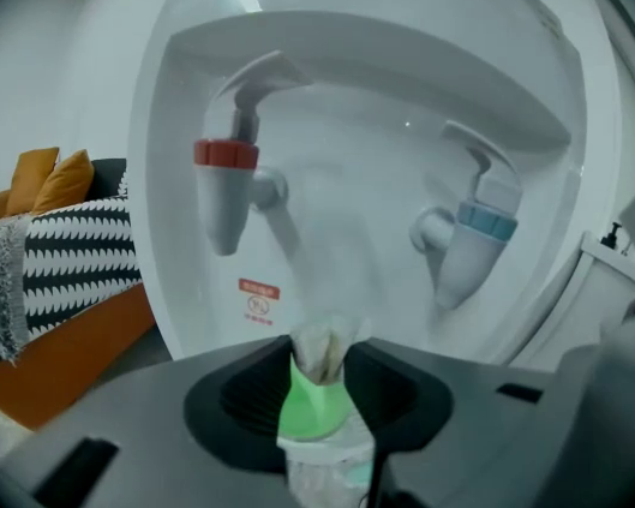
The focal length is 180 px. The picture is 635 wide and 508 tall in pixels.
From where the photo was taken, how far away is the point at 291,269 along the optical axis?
0.418 ft

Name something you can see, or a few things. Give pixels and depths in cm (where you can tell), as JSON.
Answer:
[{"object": "sachet", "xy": [328, 352], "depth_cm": 9.2}, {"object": "cup", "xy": [305, 411]}]

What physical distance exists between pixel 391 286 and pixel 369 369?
6.5 centimetres

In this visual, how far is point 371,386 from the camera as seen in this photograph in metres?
0.07

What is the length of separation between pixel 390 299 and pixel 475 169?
10.6 cm

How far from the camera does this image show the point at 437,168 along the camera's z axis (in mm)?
90

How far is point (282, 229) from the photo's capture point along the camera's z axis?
4.64 inches

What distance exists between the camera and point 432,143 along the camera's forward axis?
0.09 meters

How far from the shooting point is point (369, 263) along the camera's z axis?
11.8 centimetres

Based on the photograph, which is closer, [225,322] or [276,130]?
[276,130]

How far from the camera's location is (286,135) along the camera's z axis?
0.10 meters

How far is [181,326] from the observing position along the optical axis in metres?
0.14

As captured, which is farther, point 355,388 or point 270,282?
point 270,282

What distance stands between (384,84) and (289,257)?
0.12 meters

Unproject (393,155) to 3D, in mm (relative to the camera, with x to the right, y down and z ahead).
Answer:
(43, -57, 91)

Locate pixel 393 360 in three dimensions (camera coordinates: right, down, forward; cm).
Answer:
(3.0, 4.4, 6.5)

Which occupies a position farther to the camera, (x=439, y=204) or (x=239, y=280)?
(x=239, y=280)

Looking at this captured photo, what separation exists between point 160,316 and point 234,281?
0.08 m
